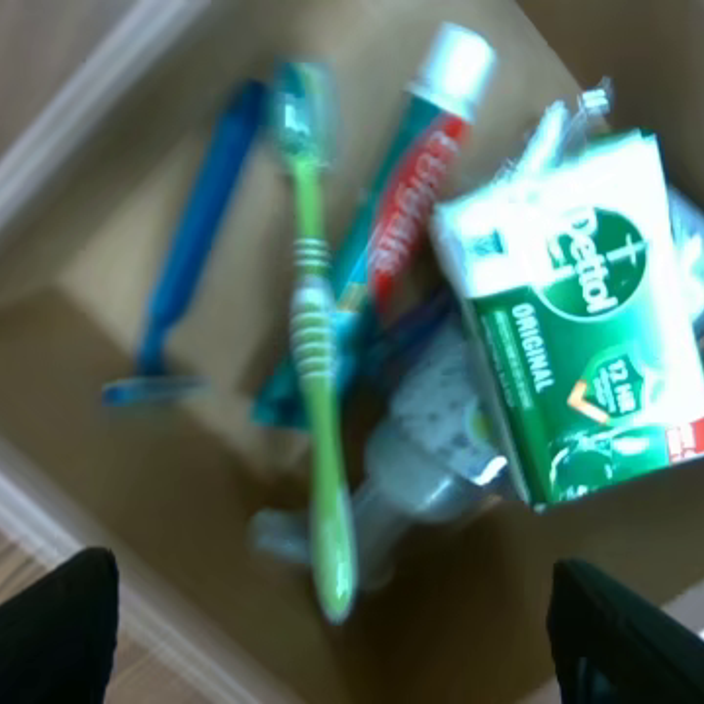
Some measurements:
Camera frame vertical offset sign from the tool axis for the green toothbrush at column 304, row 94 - Up.
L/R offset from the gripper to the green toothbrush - 10 millimetres left.
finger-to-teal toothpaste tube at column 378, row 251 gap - 130 millimetres.
